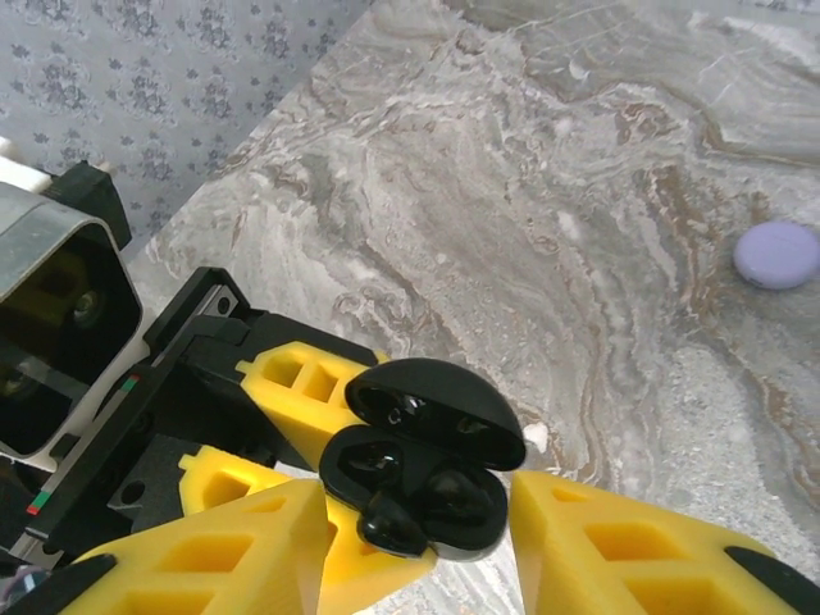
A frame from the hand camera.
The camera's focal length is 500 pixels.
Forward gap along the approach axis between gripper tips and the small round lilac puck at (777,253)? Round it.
0.25 metres forward.
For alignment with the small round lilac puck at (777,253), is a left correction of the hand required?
No
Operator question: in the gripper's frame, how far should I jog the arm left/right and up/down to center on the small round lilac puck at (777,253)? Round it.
0.25 metres right; 0.04 metres down.
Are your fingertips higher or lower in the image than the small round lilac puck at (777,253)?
Lower.
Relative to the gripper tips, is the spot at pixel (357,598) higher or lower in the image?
Lower.
